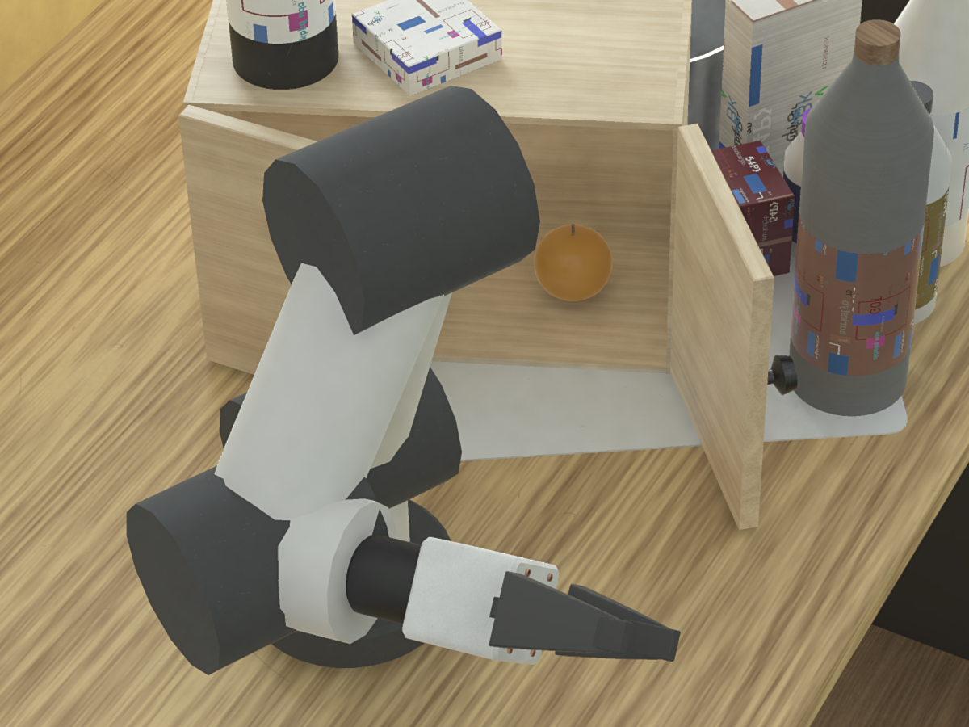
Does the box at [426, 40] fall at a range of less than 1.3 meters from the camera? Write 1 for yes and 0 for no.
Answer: 0
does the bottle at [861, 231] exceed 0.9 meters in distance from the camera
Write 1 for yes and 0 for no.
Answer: 1
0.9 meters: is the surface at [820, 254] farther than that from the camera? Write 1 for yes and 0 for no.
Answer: 1
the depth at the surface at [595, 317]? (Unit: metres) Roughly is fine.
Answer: It's about 2.1 meters away.
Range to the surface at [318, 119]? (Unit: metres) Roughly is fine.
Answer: About 2.2 meters from the camera.
